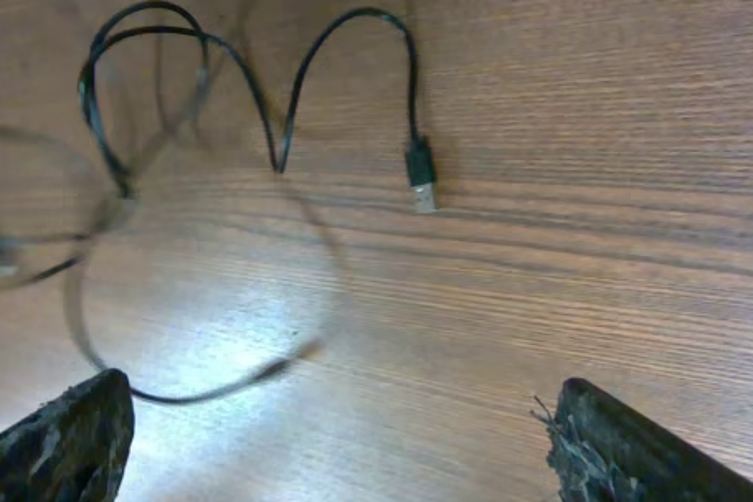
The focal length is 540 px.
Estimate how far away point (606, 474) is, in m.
0.08
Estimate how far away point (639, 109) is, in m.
0.20
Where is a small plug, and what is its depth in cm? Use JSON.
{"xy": [416, 156], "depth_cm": 24.7}
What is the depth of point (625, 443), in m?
0.07
